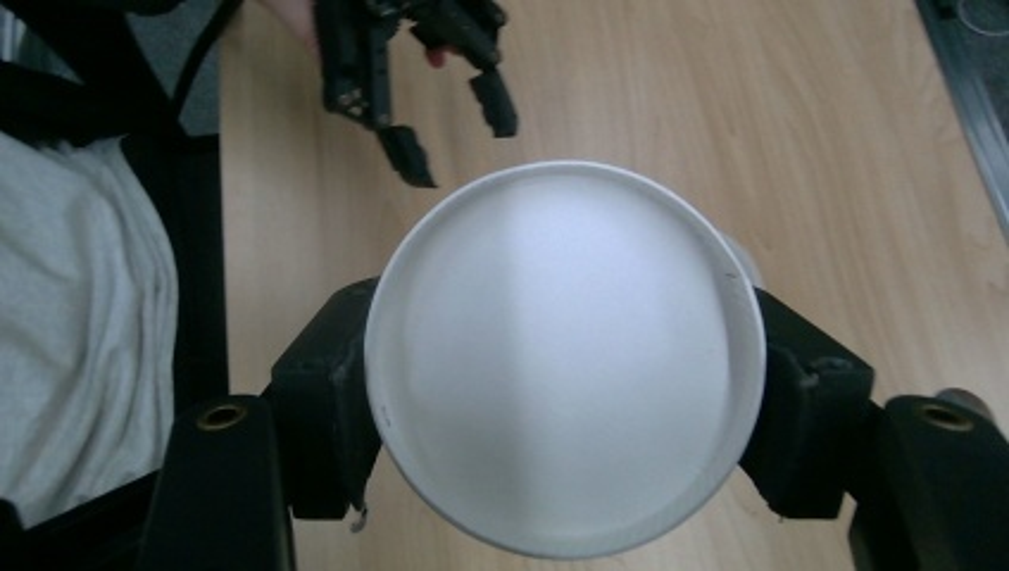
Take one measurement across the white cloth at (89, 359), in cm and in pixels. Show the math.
Physical size: about 26.0 cm
Opposite edges: (89, 148), (89, 498)
Apparent size = 498 - 148 = 350 px
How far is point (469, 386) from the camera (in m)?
0.078
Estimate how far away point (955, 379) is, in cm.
37.6
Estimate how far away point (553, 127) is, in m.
0.416
